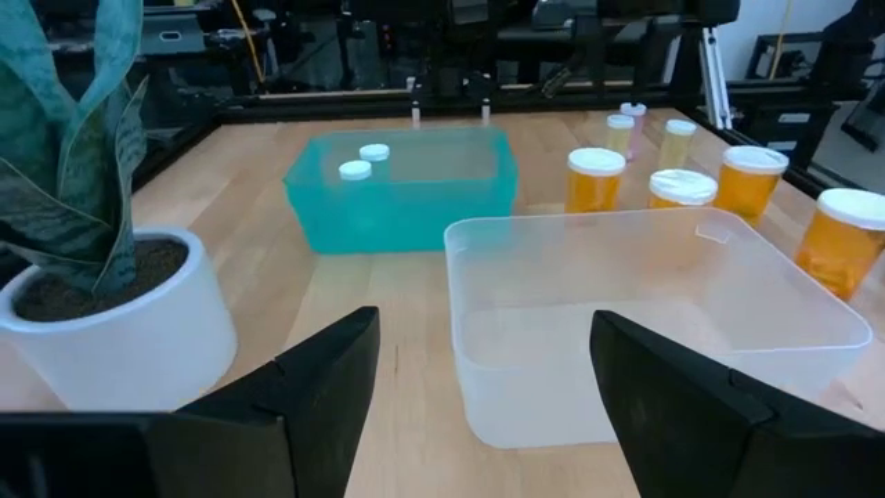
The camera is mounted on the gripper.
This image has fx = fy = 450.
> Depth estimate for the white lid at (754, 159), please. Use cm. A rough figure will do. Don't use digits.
thirty-seven centimetres
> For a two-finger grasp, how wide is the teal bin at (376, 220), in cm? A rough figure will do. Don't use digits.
eighteen centimetres
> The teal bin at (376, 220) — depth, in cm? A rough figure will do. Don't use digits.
thirty-seven centimetres
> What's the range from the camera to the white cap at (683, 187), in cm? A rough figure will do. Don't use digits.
thirty-three centimetres
